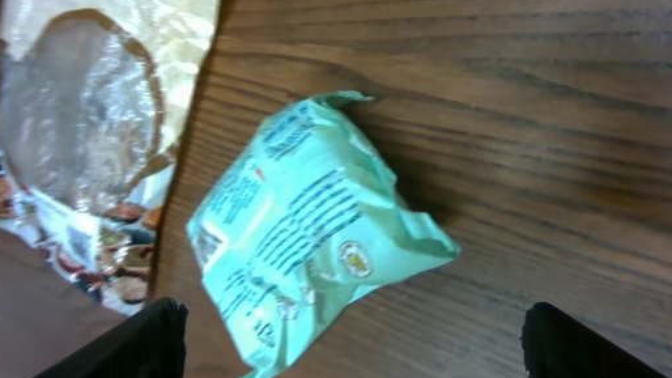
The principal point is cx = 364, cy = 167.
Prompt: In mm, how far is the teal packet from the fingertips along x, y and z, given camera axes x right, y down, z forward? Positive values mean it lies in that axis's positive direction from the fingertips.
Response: (-18, -13, 41)

